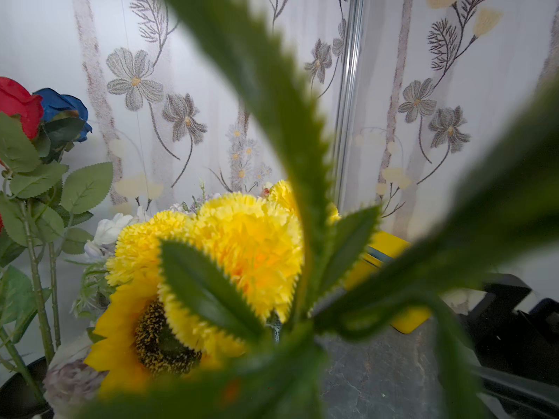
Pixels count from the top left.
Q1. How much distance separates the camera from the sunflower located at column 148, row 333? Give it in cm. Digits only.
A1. 14.9

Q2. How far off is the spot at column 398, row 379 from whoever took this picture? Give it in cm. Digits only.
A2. 46.8

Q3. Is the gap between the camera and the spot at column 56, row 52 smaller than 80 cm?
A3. Yes.

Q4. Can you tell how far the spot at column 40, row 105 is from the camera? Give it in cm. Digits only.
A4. 24.9

